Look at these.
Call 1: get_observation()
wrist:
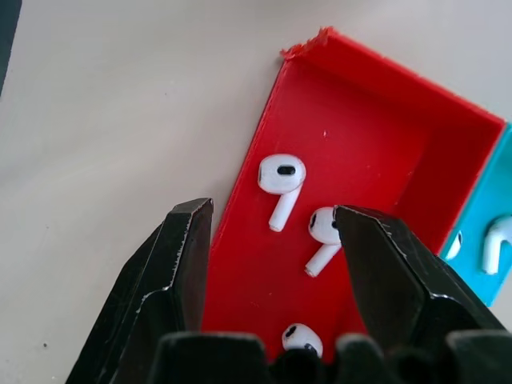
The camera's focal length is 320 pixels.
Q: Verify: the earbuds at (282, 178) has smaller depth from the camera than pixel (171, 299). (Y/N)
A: N
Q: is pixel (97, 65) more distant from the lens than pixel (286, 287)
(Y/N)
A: N
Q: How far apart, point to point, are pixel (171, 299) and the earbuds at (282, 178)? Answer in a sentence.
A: The vector from pixel (171, 299) to the earbuds at (282, 178) has a length of 65mm.
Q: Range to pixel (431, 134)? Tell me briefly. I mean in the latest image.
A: The scene depth at pixel (431, 134) is 128mm.
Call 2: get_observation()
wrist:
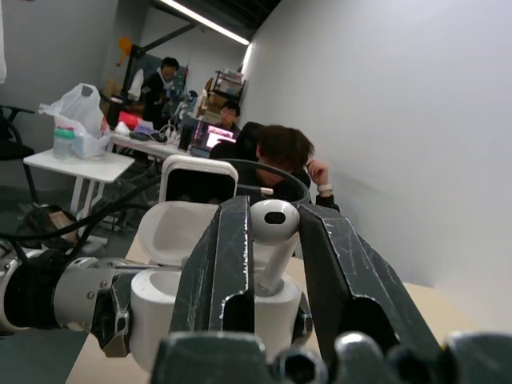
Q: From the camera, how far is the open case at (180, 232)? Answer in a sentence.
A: In camera coordinates, the open case at (180, 232) has a depth of 172mm.
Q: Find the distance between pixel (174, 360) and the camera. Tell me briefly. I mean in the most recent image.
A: The range from the camera to pixel (174, 360) is 44mm.
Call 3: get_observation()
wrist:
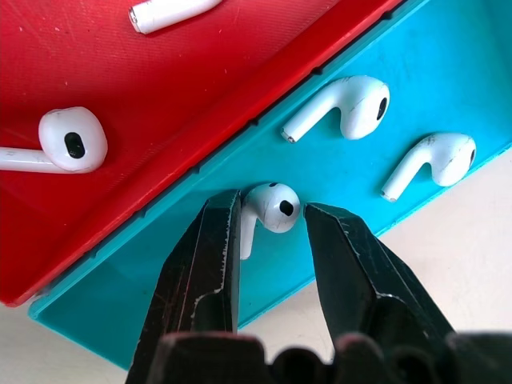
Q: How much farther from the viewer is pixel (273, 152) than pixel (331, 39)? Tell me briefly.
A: The front-to-back separation from pixel (331, 39) back to pixel (273, 152) is 27mm.
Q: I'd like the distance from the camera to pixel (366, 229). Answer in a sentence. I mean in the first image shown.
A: Relative to the camera, pixel (366, 229) sits at a depth of 84mm.
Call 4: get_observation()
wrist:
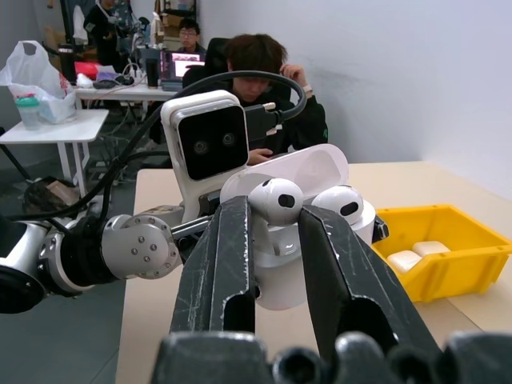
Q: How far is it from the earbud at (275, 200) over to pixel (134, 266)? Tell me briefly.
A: Going straight from the earbud at (275, 200) to pixel (134, 266) covers 205mm.
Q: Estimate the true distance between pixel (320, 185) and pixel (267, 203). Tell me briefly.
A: Pixel (267, 203) lies at a distance from pixel (320, 185) of about 33mm.
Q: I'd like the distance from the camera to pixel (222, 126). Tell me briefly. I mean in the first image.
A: Looking through the camera, pixel (222, 126) is about 119mm away.
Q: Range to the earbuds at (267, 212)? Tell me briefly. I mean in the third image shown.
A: The camera is separated from the earbuds at (267, 212) by 94mm.
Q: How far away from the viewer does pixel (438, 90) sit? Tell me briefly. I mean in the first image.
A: Looking through the camera, pixel (438, 90) is about 97mm away.
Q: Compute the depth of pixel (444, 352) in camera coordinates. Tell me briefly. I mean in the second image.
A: The z-distance from the camera to pixel (444, 352) is 48mm.
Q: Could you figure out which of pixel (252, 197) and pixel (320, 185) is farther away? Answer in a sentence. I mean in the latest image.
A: Of pixel (252, 197) and pixel (320, 185), the one sitting further away is pixel (320, 185).
